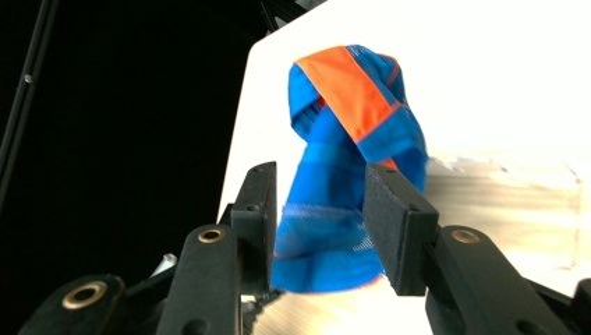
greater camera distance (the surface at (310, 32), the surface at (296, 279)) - The surface at (310, 32)
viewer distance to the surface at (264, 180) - 0.093 m
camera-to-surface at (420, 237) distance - 0.075 m
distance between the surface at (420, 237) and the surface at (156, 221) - 1.303 m
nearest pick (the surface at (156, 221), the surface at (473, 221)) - The surface at (473, 221)
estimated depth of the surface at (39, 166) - 0.974 m
